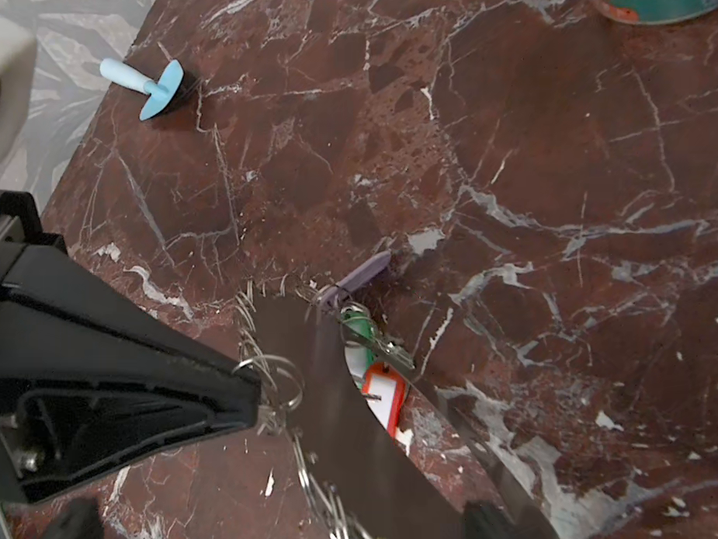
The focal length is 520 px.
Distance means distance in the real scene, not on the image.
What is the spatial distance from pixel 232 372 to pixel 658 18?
0.848ft

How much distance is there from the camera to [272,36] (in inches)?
18.50

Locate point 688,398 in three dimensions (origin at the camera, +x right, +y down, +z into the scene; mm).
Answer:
(121, 44, 226)

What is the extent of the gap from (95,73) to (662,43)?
700 mm

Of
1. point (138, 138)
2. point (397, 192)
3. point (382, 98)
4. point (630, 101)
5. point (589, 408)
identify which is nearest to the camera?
point (589, 408)

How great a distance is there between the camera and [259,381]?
0.521 ft

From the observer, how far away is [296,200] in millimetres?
377

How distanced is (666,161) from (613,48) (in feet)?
0.228

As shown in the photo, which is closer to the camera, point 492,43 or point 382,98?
point 492,43

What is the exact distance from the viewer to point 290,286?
1.150 feet

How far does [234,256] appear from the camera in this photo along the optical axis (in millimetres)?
392

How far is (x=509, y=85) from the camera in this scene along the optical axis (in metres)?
0.314

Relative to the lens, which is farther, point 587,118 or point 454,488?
point 587,118

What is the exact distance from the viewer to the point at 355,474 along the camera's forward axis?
154mm

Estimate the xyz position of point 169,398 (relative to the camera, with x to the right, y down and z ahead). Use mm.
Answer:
(-55, 34, 147)

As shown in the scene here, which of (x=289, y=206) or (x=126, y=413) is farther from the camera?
(x=289, y=206)

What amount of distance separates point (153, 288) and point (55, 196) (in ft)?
0.989

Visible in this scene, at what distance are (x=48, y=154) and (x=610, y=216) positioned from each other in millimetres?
711

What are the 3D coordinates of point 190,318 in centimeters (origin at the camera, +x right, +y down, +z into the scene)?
(-13.2, 3.5, 39.6)

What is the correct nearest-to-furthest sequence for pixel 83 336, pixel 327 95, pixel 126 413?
1. pixel 83 336
2. pixel 126 413
3. pixel 327 95

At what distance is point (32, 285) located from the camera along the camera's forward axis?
0.137 m

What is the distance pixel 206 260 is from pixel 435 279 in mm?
199

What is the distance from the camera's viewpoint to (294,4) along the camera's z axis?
467 millimetres
